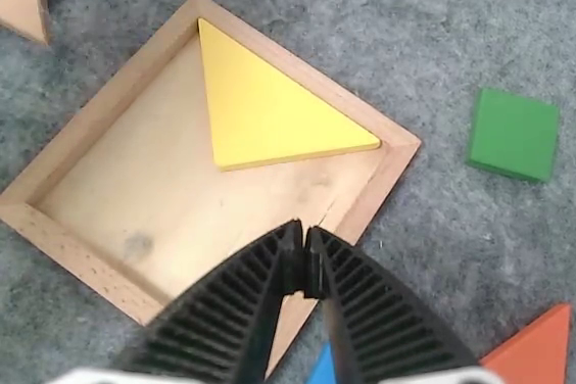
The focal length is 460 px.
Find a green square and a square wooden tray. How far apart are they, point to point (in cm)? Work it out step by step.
Green square: at (514, 134), depth ≈ 20.2 cm
Square wooden tray: at (400, 148), depth ≈ 19.5 cm
Offset across the image ≈ 5.1 cm
Depth offset = 20.2 - 19.5 = 0.7 cm
Distance = sqrt(offset across the image^2 + depth offset^2) = sqrt(5.1^2 + 0.7^2) = 5.1 cm
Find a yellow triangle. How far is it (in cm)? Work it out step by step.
Location: (260, 112)
Edges: (230, 170), (291, 79)
Size in pixels = sqrt((291 - 230)^2 + (170 - 79)^2) = 110 px
Physical size ≈ 4.7 cm
Distance from the camera = focal length * physical size / size in pixels = 460 * 4.7 / 110 = 19.7 cm
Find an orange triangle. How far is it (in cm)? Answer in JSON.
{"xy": [535, 357], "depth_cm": 17.8}
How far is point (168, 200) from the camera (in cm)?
18.7
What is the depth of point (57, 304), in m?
0.174
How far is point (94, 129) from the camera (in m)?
0.187
